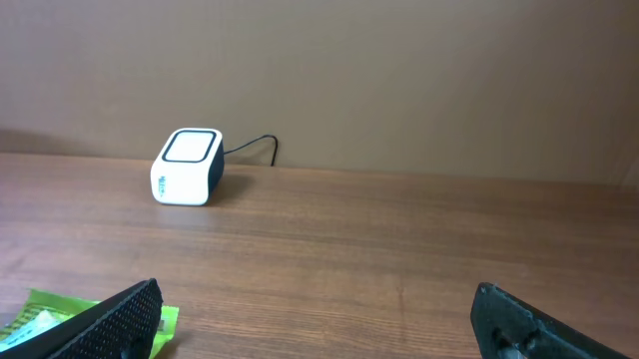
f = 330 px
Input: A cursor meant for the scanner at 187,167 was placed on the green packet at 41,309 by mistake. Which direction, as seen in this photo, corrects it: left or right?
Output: Right.
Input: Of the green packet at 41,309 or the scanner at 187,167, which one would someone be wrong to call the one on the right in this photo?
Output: The green packet.
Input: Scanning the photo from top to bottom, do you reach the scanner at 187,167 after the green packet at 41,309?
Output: No.
